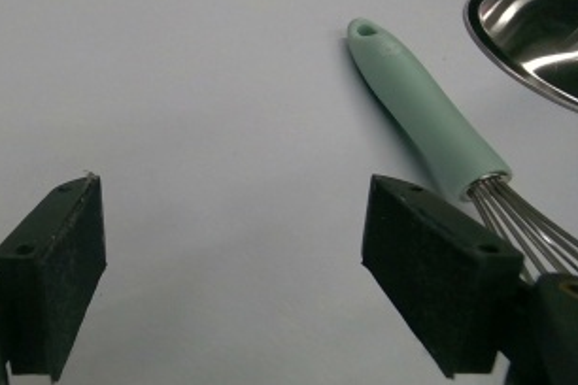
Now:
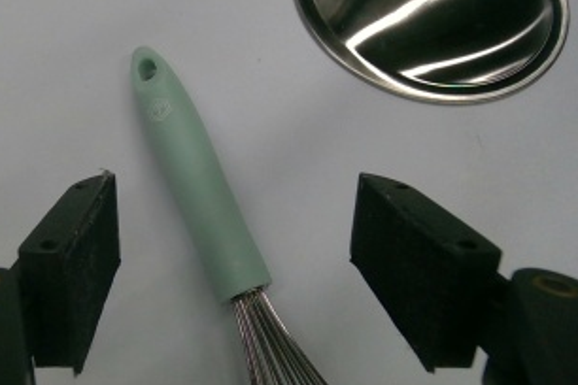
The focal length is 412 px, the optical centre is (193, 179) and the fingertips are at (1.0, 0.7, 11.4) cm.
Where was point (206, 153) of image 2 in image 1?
[429, 79]
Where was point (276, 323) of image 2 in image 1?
[520, 198]
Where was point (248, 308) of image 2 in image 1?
[489, 188]
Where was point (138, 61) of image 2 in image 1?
[357, 26]
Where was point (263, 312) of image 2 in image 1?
[505, 189]
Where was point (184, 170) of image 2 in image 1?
[410, 88]
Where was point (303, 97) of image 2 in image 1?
[486, 91]
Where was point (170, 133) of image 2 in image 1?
[399, 64]
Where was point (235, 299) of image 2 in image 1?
[474, 183]
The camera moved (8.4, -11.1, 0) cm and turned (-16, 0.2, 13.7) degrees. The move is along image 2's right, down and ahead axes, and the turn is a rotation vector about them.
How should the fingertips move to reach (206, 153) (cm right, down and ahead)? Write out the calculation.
Same point in image 1: (429, 79)
Lens distortion: small
Corrected for the turn = (429, 79) rotated by (16, -0.2, -13.7) degrees = (411, -118)
Shift in y = -118 − 153 = -271 px
Pixels from centre = -118 − 179 = -297 px
Depth = (focal length × move down − pixels from centre × move ahead) ÷ shift = (412 × (-11.1) − (-297) × 0) ÷ (-271) = (-4573.2 − 0) ÷ (-271) = -4573.2 ÷ (-271) = 16.9 cm
Right of the camera = (x − centre x) × depth ÷ focal length = (206 − 193) × 16.9 ÷ 412 = 0.5 cm
Down from the camera = (y − centre y) × depth ÷ focal length = (153 − 179) × 16.9 ÷ 412 = -1.1 cm
From the fingertips = (right, down, depth) − fingertips = (0.5, -1.1, 16.9) − (1.0, 0.7, 11.4) = (-0.5, -1.8, 5.5) cm
Is that point where the fingertips would close? no
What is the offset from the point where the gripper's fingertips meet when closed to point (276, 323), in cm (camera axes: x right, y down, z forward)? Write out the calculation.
Same point in image 1: (520, 198)
Lens distortion: small
Corrected for the turn = (520, 198) rotated by (16, -0.2, -13.7) degrees = (516, -1)
Shift in y = -1 − 323 = -324 px
Pixels from centre = -1 − 179 = -180 px
Depth = (focal length × move down − pixels from centre × move ahead) ÷ shift = (412 × (-11.1) − (-180) × 0) ÷ (-324) = (-4573.2 − 0) ÷ (-324) = -4573.2 ÷ (-324) = 14.1 cm
Right of the camera = (x − centre x) × depth ÷ focal length = (276 − 193) × 14.1 ÷ 412 = 2.8 cm
Down from the camera = (y − centre y) × depth ÷ focal length = (323 − 179) × 14.1 ÷ 412 = 4.9 cm
From the fingertips = (right, down, depth) − fingertips = (2.8, 4.9, 14.1) − (1.0, 0.7, 11.4) = (1.8, 4.2, 2.7) cm
Is that point where the fingertips would close? no
